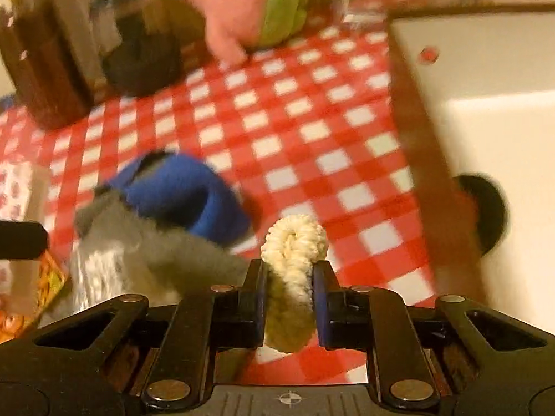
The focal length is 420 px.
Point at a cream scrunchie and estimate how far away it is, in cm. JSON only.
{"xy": [290, 275], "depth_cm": 12.9}
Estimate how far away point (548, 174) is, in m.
0.336
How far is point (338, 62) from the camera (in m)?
0.547
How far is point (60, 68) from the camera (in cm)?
52.6
